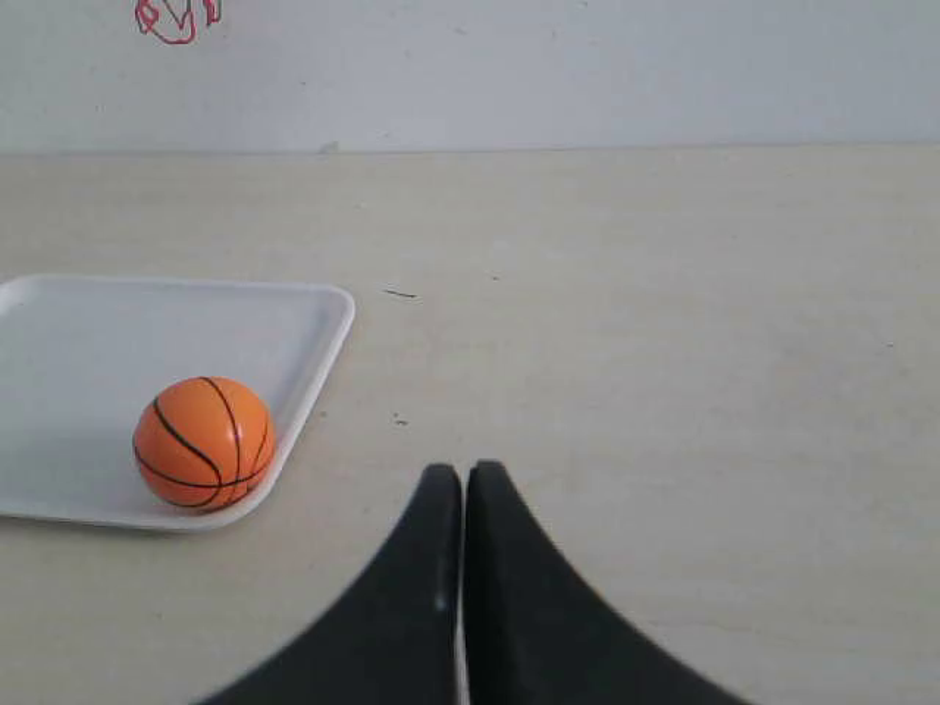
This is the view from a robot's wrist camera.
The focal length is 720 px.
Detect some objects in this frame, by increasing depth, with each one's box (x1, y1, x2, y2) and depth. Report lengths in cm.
- orange basketball: [134, 377, 275, 511], 31.5 cm
- white plastic tray: [0, 276, 354, 530], 44.4 cm

